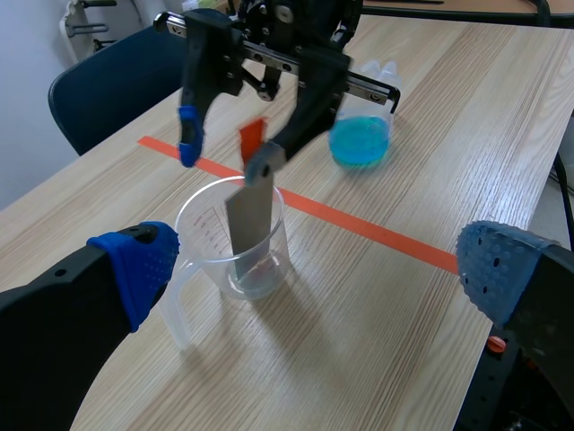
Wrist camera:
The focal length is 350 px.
Question: i need the depth for the orange tag @ (252, 138)
Answer: 20.8 cm

Question: From the camera's viewpoint, is the grey metal strip @ (249, 216) closer in than pixel (444, 151)?
Answer: Yes

Question: Pick the farther one: pixel (417, 65) or pixel (132, 386).
Answer: Pixel (417, 65)

